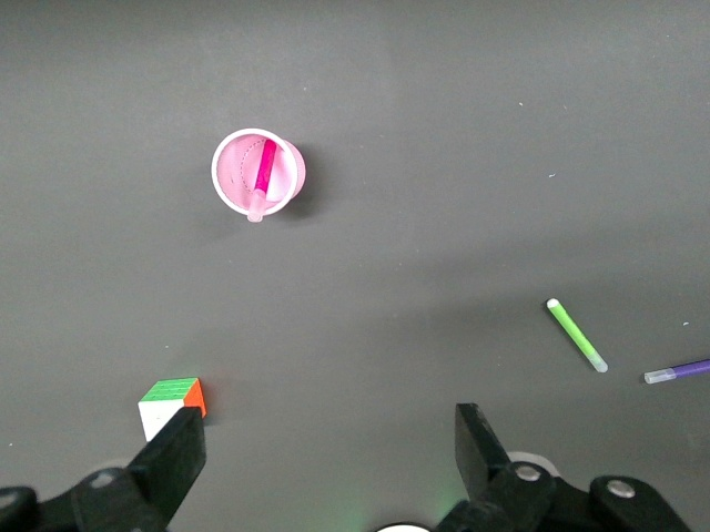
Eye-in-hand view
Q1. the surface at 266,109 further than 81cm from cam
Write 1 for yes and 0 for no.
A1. 0

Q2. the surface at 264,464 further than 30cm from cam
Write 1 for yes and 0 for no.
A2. 1

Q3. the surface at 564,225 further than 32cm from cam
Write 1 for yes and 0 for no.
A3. 1

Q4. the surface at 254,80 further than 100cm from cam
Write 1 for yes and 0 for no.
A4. 0

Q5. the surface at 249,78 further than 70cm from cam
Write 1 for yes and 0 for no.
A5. 0

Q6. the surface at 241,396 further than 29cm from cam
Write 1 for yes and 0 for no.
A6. 1

